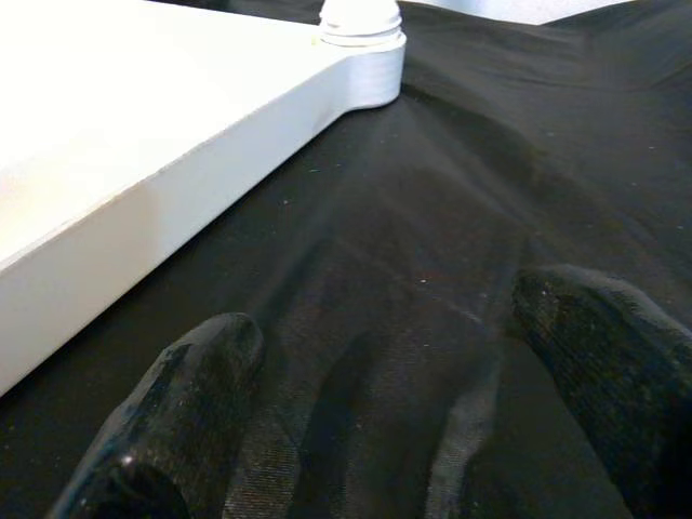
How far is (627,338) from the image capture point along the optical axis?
6.8cm

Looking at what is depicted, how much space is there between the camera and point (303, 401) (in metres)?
0.128

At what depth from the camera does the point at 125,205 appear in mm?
129

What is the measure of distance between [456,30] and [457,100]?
0.165 m

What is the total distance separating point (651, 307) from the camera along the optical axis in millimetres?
71

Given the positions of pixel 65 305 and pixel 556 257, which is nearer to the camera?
pixel 65 305

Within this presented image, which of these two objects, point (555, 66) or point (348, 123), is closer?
point (348, 123)

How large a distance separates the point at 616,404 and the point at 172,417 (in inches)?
2.72

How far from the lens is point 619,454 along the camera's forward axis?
0.067m

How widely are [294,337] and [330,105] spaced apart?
13.1 cm

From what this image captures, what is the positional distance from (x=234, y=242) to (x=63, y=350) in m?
0.069

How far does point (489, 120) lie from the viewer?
0.263m

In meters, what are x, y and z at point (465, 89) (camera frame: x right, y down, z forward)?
(0.081, -0.113, 0.300)

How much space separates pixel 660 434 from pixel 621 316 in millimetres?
17

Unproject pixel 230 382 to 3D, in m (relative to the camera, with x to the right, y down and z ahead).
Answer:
(-0.021, 0.023, 0.079)

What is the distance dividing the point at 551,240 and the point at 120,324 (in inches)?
6.66

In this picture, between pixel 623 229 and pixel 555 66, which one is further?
pixel 555 66

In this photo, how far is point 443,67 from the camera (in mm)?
338

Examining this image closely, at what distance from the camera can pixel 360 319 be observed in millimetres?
152

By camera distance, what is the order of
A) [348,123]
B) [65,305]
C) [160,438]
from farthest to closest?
[348,123] > [65,305] > [160,438]

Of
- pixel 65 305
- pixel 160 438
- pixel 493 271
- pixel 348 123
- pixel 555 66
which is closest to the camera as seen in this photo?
pixel 160 438

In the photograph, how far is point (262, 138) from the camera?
178mm

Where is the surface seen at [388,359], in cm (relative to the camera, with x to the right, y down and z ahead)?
(1.3, 3.4, 14.0)
